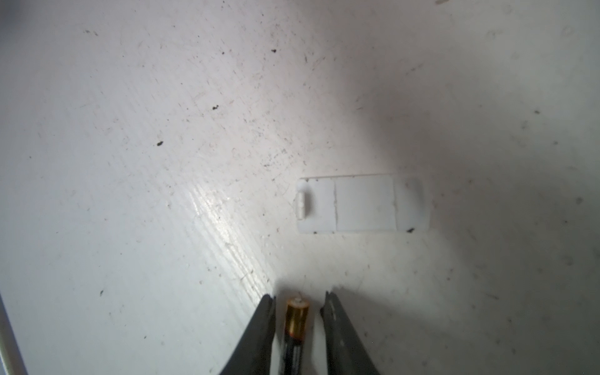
Estimate the true distance between the surface at [305, 200] and the white battery cover at [362, 204]. (in mm) Number only.
27

How far off is the white battery cover at [362, 204] from whoever took this picture? (in mm) Number only.
99

Compute the norm of the vector from the surface at [295, 235] to the surface at [99, 147]. (in mm) Number only.
120

190 mm — is the surface at [295, 235] closer than that to the camera? (Y/N)
Y

